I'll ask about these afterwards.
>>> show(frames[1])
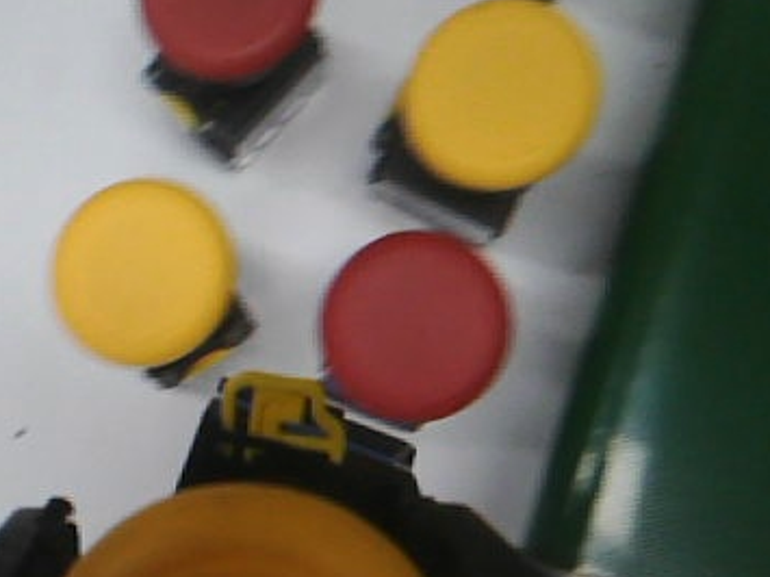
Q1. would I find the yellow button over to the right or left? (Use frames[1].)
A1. left

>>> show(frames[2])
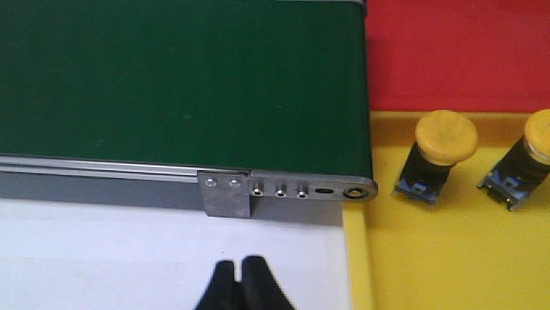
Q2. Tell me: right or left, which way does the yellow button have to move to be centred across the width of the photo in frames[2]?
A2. left

